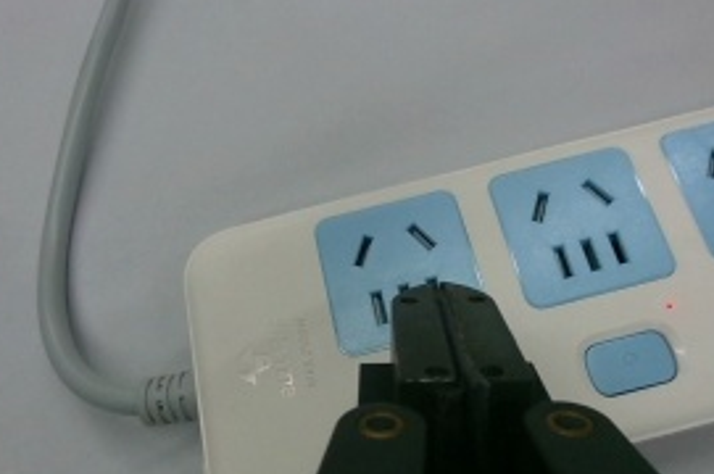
Because of the white power strip, which side of the frame is the safe lane, right or left? Left
To blur out the switch button at (628, 364) for privacy, which half of the image can stay sharp, left or right? Left
In a NumPy image array indexed as img[row, col] with row 0 at the top, is the row index of the switch button at (628, 364) larger than that of the white power strip? Yes
Measuring distance in pixels from the image's bottom edge, which of the white power strip or the switch button at (628, 364) is closer? The switch button
